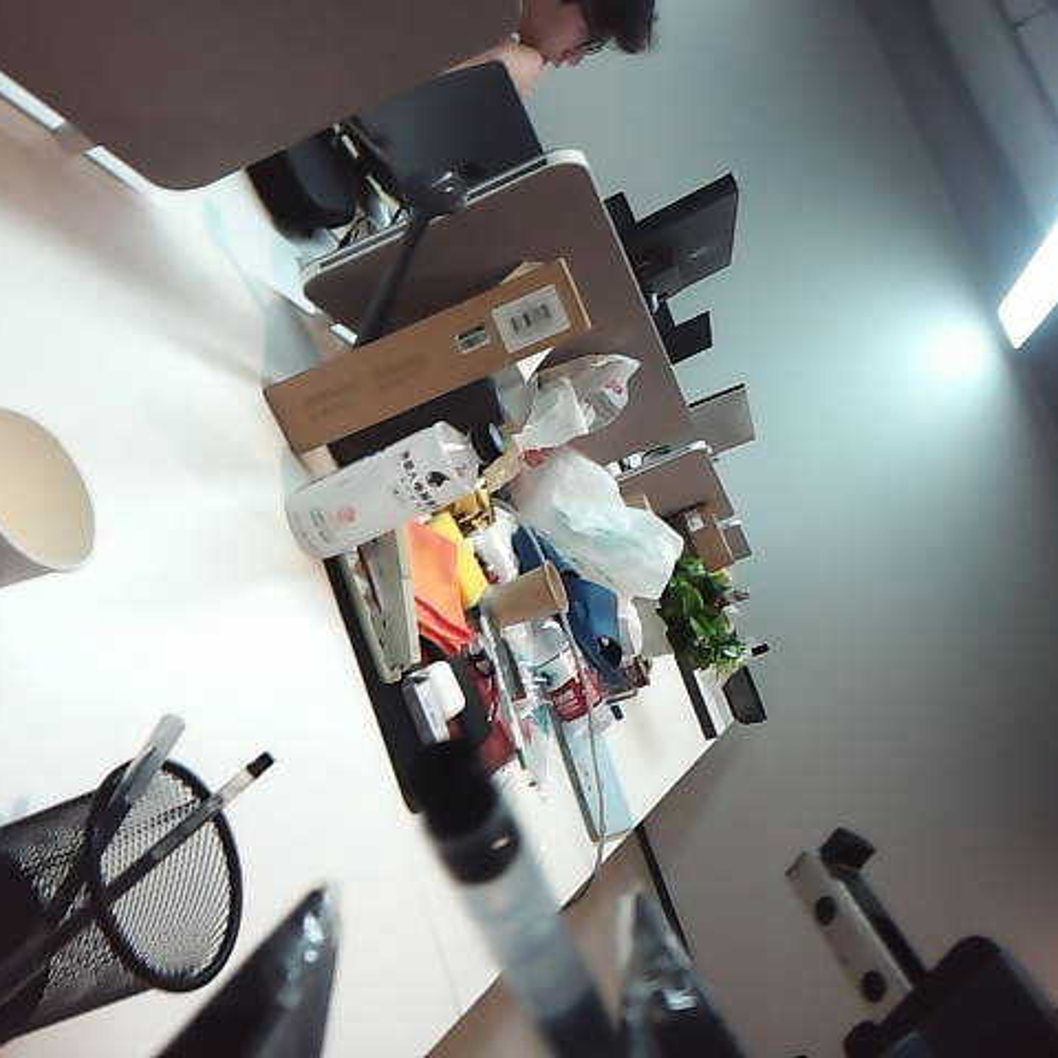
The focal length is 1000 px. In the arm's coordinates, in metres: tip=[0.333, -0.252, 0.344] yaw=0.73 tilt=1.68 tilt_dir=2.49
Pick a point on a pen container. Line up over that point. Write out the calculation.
Pen container: at (18, 926)
Where the gripper would land: left of the picture
Gap right in the picture ~ 0.060 m
Gap up in the picture ~ 0.229 m
Picture right, in the arm's axes = (cos(yaw), sin(yaw)) = (cos(0.73), sin(0.73)) = (0.745, 0.667)
Picture up, in the arm's axes = (-sin(yaw), cos(yaw)) = (-0.667, 0.745)
Move = gap right * picture right + gap up * picture up = 0.060 * (0.745, 0.667) + 0.229 * (-0.667, 0.745) = (-0.108, 0.211) m
Goal = tip + move = (0.333, -0.252) + (-0.108, 0.211) = (0.225, -0.041) m
Length of the move = sqrt((-0.108)**2 + 0.211**2) = 0.237 m
Lined up to begin with (within 0.02 m)? 0.237 >= 0.02, so no
